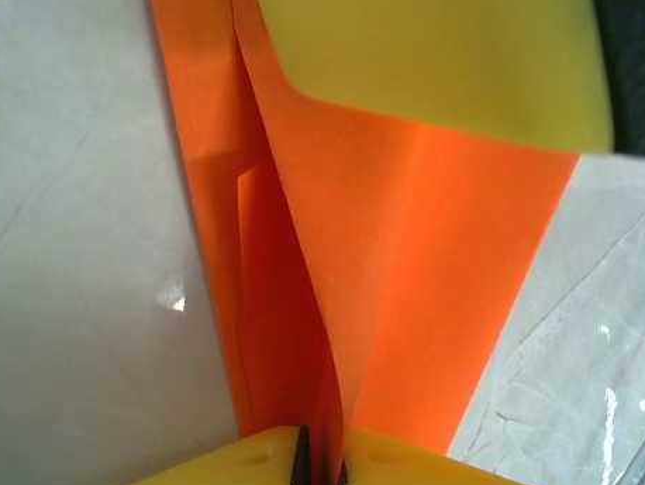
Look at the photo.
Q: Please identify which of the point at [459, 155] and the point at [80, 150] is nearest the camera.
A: point at [80, 150]
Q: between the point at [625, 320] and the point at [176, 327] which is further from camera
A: point at [625, 320]
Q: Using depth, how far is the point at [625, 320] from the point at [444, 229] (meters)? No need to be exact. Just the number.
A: 0.11
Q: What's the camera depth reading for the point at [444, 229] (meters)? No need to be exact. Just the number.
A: 0.11
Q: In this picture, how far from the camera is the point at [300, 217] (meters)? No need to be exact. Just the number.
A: 0.09
